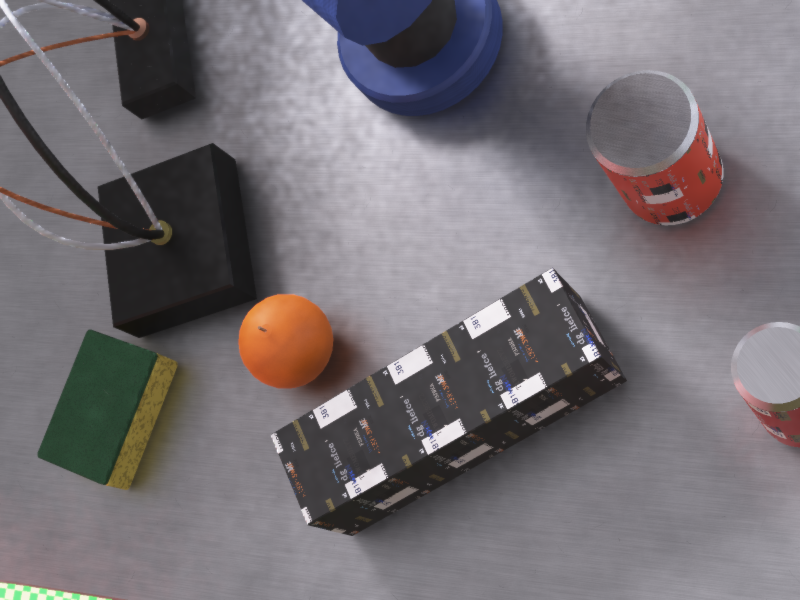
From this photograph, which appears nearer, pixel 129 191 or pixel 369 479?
pixel 369 479

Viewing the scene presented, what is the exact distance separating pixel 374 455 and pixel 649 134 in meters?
0.282

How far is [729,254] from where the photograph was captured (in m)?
0.909

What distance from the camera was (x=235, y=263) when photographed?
1.026 metres

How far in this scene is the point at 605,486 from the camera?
0.899 meters

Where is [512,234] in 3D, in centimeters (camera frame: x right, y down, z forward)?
(8.5, -4.9, 97.6)

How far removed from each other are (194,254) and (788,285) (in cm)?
45.3

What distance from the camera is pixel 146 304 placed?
1.035m

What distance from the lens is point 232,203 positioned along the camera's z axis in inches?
41.55

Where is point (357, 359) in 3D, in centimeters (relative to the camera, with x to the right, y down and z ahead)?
(-3.3, 4.6, 99.8)

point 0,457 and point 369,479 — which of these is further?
point 0,457

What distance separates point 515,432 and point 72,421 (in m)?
0.367

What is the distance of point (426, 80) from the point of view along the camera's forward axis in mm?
999

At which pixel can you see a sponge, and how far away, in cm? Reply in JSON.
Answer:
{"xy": [107, 410], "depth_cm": 102.8}

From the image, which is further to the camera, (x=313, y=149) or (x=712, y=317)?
(x=313, y=149)

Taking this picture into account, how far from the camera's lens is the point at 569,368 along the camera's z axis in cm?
85.1

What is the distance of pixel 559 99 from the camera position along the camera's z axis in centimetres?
99.1

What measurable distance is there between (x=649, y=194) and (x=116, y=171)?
496mm
